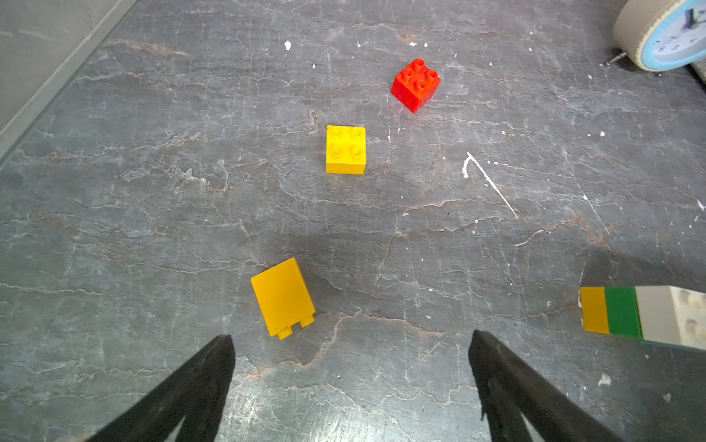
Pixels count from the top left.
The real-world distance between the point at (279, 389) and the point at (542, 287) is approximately 21.5 cm.
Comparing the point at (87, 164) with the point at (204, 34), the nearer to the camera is the point at (87, 164).
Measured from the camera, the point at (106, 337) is 16.2 cm away.
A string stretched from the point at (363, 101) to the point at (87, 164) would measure 23.0 cm.
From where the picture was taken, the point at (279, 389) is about 16.4 cm away.
